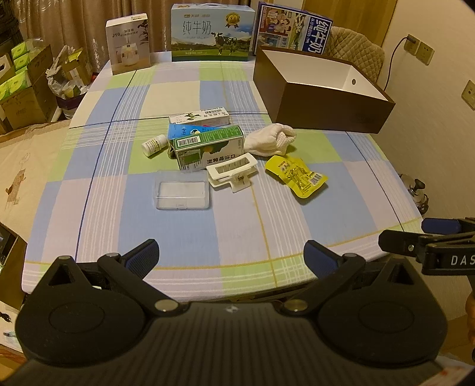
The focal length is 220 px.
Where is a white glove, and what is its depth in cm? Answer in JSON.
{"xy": [269, 141], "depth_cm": 38.4}
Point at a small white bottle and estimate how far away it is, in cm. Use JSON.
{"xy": [157, 142], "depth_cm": 39.2}
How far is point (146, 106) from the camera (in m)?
0.499
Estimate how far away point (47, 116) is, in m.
0.876
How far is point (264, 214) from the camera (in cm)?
34.7
